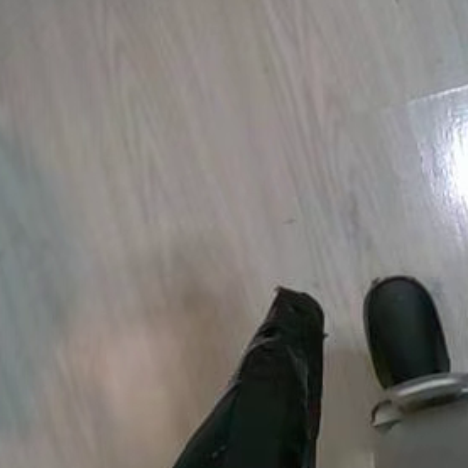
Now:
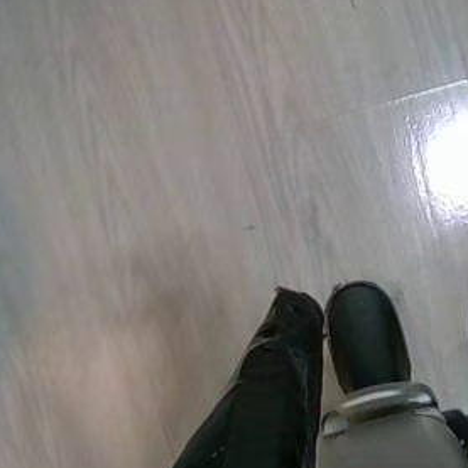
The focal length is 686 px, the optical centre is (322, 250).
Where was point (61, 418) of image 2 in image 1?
[100, 407]
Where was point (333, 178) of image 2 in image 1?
[374, 171]
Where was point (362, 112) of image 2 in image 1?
[404, 105]
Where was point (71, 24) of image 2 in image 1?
[116, 17]
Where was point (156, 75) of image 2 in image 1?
[199, 67]
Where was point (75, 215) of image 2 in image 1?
[116, 206]
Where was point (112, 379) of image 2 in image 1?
[151, 370]
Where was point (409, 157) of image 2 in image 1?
[451, 152]
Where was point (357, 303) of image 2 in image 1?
[396, 297]
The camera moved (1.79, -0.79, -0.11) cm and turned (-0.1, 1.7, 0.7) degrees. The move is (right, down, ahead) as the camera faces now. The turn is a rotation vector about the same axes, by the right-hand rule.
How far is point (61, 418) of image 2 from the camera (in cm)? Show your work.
Match in image 1: (100, 407)
Lens distortion: small
With the camera's turn undone = (100, 407) rotated by (0.1, -1.7, -0.7) degrees = (79, 410)
Shift in x = 79 - 61 = 18 px
Pixels from centre = 79 - 322 = -243 px
Depth = (focal length * move right - pixels from centre * move ahead) / shift = (686 * 1.79 - (-243) * (-0.11)) / 18 = (1227.94 - 26.73) / 18 = 1201.21 / 18 = 66.7 cm
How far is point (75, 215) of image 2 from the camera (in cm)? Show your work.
Match in image 1: (116, 206)
Lens distortion: small
With the camera's turn undone = (116, 206) rotated by (0.1, -1.7, -0.7) degrees = (93, 207)
Shift in x = 93 - 75 = 18 px
Pixels from centre = 93 - 322 = -229 px
Depth = (focal length * move right - pixels from centre * move ahead) / shift = (686 * 1.79 - (-229) * (-0.11)) / 18 = (1227.94 - 25.19) / 18 = 1202.75 / 18 = 66.8 cm
